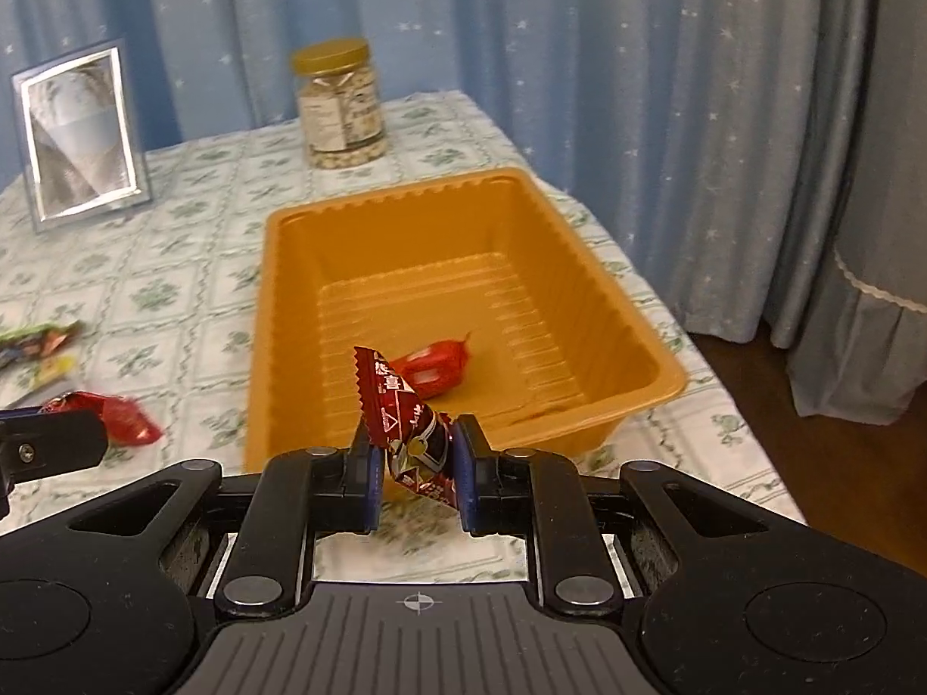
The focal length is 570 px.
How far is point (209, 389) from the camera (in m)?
0.38
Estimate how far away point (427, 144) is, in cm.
68.1
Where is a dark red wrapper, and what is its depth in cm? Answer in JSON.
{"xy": [412, 432], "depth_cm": 12.6}
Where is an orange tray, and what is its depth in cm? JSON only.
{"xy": [400, 268], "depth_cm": 47.1}
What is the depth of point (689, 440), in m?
0.30
